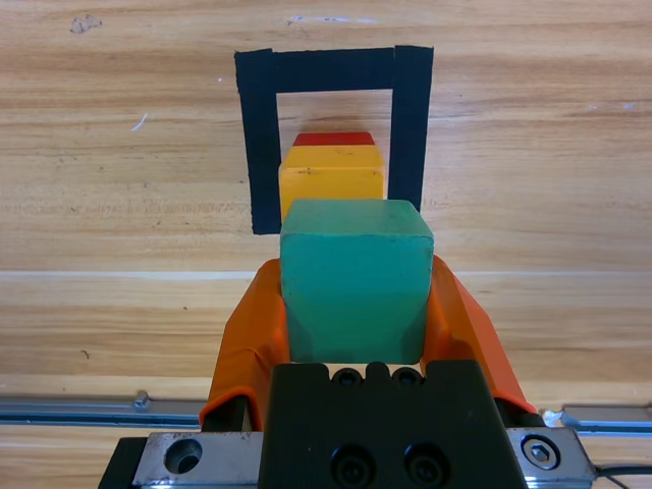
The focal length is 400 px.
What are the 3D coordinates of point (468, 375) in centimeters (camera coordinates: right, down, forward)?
(2.8, 2.5, 8.0)

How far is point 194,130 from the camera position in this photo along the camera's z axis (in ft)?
0.741

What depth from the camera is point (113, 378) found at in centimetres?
30.9

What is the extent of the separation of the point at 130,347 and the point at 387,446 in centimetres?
28.0

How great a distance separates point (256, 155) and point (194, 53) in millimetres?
61

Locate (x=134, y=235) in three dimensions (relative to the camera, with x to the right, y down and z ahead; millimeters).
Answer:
(-122, -8, 255)

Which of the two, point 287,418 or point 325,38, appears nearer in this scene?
point 287,418

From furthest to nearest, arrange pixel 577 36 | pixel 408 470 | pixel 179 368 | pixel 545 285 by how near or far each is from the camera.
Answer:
pixel 179 368
pixel 545 285
pixel 577 36
pixel 408 470

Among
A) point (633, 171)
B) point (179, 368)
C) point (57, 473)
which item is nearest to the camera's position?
point (633, 171)

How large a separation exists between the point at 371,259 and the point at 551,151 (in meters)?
0.170

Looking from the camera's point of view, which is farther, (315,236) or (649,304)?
(649,304)

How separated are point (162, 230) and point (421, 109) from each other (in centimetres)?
17.2

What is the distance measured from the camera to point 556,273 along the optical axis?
0.254m

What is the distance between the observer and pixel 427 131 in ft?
0.724

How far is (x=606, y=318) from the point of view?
267 mm

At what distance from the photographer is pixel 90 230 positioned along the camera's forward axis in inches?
10.06

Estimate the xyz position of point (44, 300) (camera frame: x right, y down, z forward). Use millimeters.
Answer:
(-198, 37, 280)

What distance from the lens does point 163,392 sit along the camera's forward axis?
0.313m

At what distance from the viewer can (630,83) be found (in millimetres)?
205

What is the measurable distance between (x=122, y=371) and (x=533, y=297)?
302 millimetres

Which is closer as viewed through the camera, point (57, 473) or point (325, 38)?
point (325, 38)

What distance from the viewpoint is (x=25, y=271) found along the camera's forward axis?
0.271 metres
